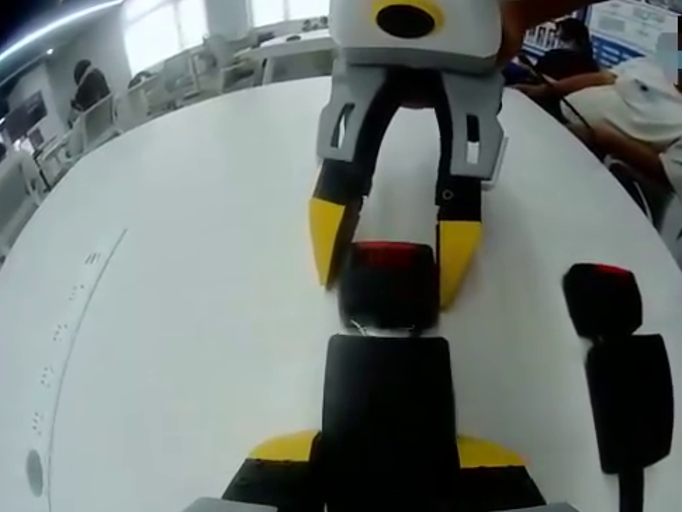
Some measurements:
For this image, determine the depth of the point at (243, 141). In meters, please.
That's 0.347 meters.
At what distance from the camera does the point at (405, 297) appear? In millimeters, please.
The camera is 140 millimeters from the point at (405, 297).
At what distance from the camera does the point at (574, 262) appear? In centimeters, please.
Looks like 16.9 centimeters.
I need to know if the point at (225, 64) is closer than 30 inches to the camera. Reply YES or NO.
NO
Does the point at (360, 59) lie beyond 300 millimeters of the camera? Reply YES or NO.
NO
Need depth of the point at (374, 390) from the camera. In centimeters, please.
Roughly 10.1 centimeters from the viewpoint.
